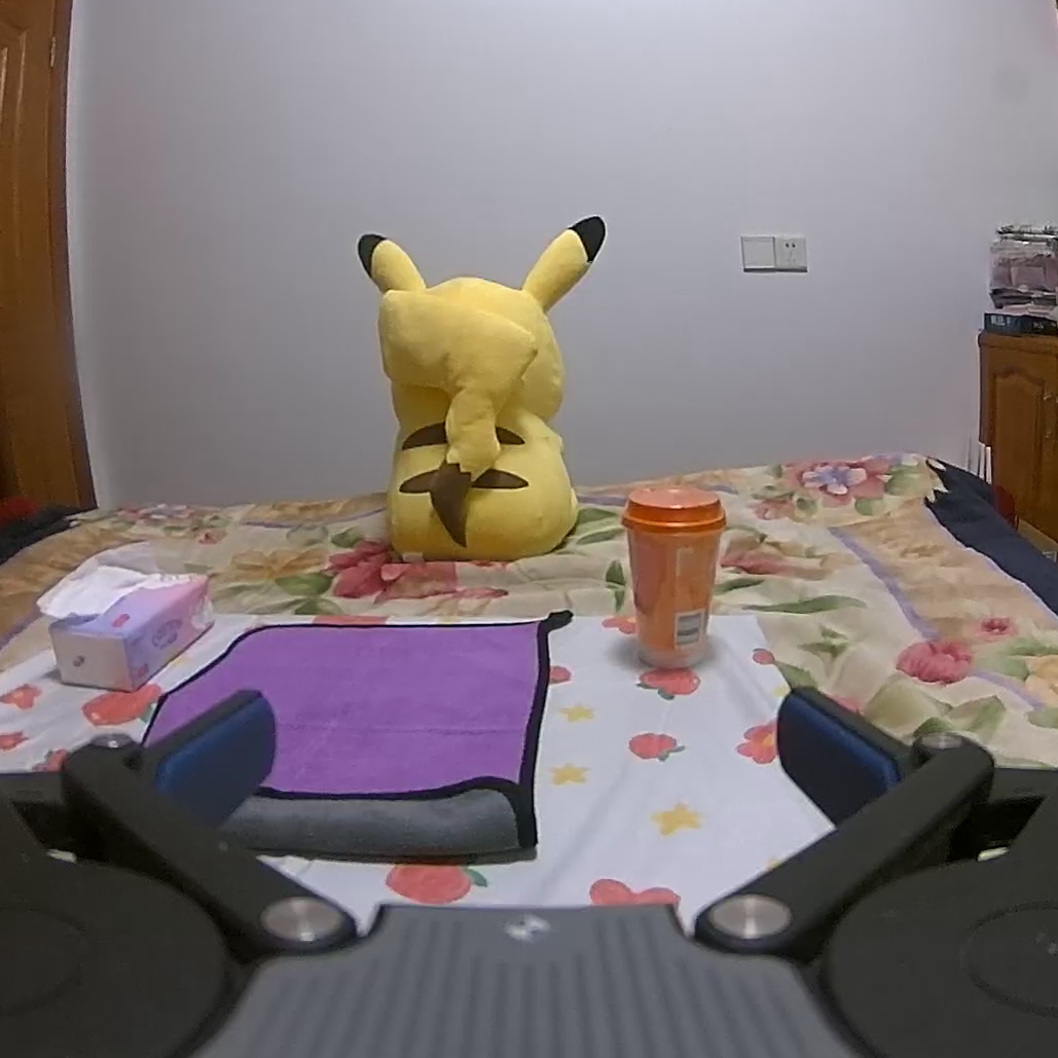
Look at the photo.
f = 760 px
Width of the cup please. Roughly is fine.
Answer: 0.07 metres.
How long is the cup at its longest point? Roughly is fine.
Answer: 0.15 metres.
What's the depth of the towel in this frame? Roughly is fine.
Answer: 0.55 metres.
